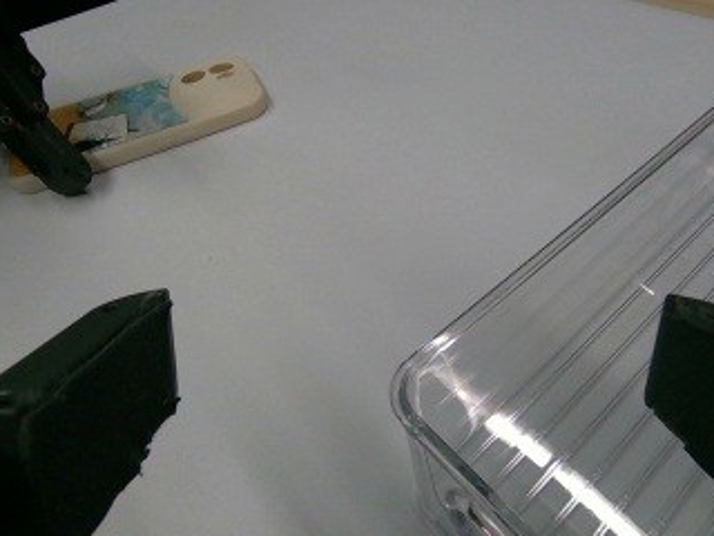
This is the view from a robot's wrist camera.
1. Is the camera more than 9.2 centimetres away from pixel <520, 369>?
Yep.
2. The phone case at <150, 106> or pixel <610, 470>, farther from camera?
The phone case at <150, 106>, I'd say.
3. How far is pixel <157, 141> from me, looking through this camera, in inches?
Around 12.3 inches.
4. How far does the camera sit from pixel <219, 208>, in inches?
10.6 inches.
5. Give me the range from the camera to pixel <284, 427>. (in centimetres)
Maybe 18.1 centimetres.
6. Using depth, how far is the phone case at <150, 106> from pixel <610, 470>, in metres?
Best guess: 0.336 metres.
